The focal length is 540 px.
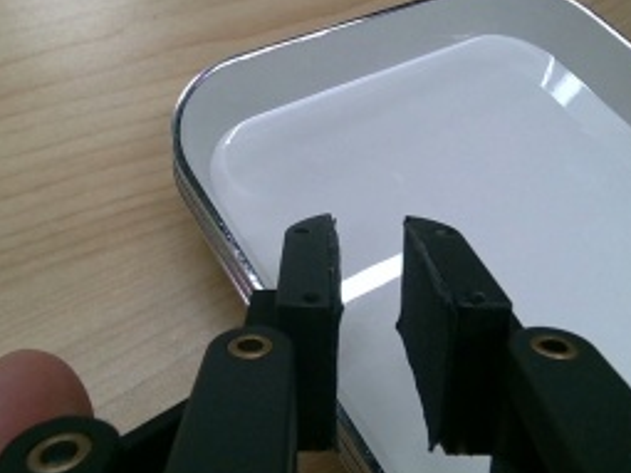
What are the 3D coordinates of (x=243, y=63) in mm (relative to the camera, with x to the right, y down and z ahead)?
(-19, -46, 141)

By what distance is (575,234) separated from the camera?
16.3cm

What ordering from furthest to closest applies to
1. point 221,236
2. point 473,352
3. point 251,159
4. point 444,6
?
point 444,6
point 251,159
point 221,236
point 473,352

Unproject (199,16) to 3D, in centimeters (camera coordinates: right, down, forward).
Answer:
(-4.3, -8.1, 19.8)

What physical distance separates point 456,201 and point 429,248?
0.084 m

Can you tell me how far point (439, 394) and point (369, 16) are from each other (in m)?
0.128

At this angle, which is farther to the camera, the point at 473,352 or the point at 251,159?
the point at 251,159

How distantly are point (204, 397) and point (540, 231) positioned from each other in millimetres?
131

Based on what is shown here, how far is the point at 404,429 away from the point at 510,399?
5.1cm

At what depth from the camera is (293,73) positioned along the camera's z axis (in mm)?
161

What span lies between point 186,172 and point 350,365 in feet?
0.183

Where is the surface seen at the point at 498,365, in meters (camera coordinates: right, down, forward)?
(0.025, 0.018, 0.073)

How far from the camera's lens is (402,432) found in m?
0.114

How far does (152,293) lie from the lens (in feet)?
0.460

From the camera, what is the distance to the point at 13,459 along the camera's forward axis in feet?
0.183

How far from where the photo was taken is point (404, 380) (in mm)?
122

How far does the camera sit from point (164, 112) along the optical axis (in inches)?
6.78

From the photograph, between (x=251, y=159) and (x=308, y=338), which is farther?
(x=251, y=159)

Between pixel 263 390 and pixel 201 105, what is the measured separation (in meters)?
0.096

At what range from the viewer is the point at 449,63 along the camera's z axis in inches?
7.51

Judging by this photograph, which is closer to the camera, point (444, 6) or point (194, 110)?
point (194, 110)

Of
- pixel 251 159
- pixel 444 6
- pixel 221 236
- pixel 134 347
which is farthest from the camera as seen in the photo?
pixel 444 6

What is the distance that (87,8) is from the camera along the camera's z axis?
0.628ft
